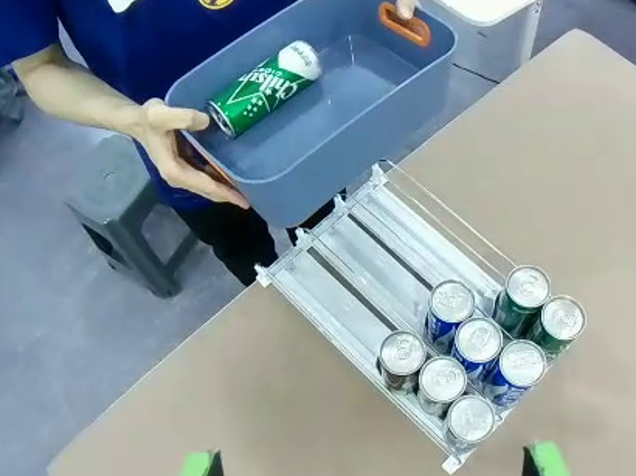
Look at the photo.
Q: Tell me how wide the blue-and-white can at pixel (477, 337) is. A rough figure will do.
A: Just about 2 inches.
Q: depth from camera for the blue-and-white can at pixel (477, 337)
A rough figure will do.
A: The depth is 23 inches.
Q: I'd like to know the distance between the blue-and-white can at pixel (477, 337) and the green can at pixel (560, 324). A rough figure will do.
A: I'd say 4 inches.
